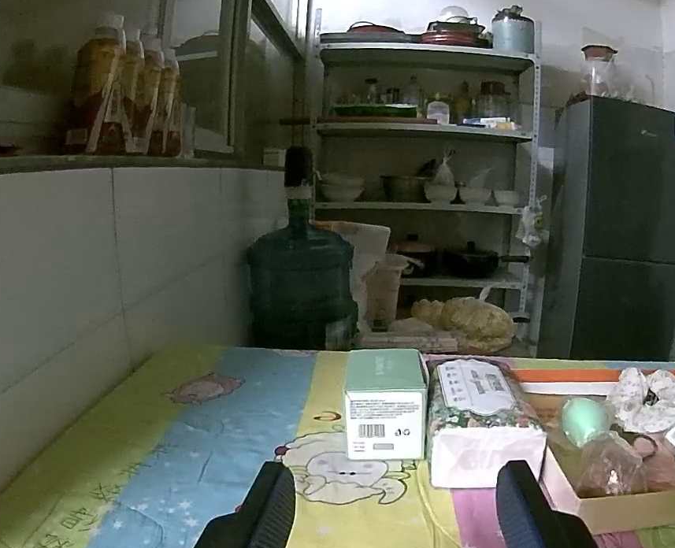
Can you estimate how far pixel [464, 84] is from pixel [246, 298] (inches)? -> 68.7
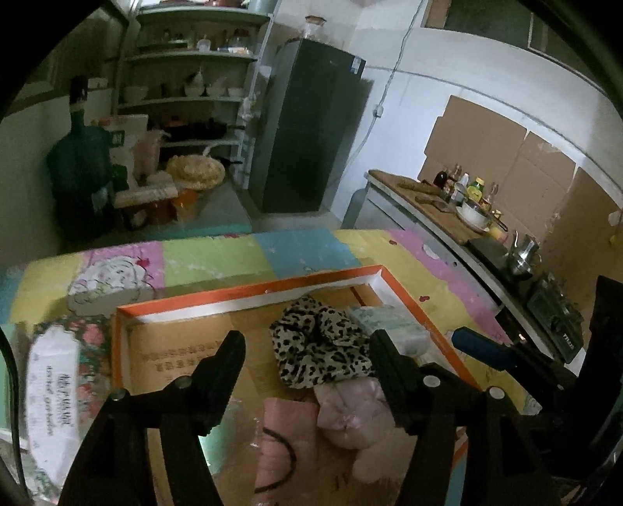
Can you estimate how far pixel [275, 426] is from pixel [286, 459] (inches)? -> 1.0
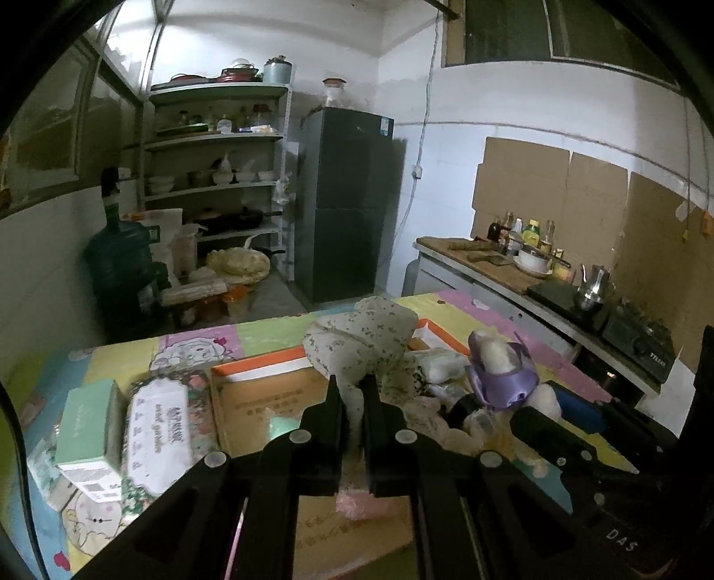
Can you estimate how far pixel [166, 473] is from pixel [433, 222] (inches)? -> 78.7
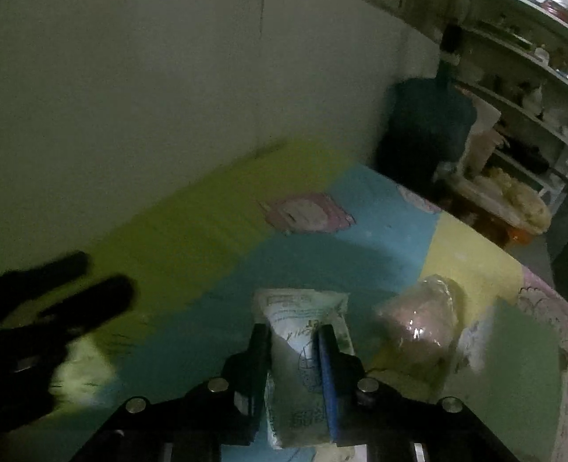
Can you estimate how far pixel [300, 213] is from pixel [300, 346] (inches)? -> 7.1
